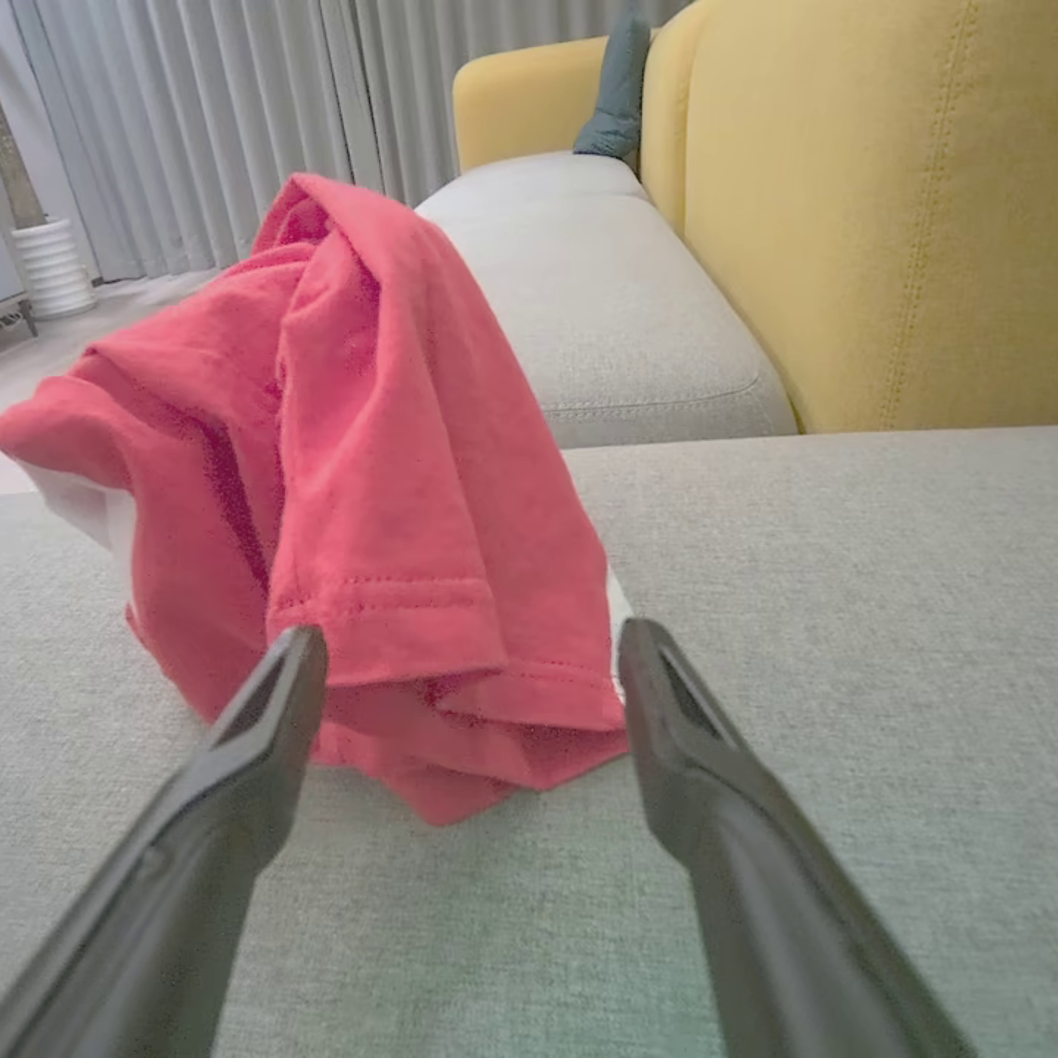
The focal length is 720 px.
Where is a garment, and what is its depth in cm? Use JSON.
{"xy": [288, 438], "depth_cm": 15.1}
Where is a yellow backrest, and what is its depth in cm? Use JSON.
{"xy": [1032, 210], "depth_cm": 39.5}
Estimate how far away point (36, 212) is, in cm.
309.0
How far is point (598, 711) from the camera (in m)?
0.193
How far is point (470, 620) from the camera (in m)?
0.140
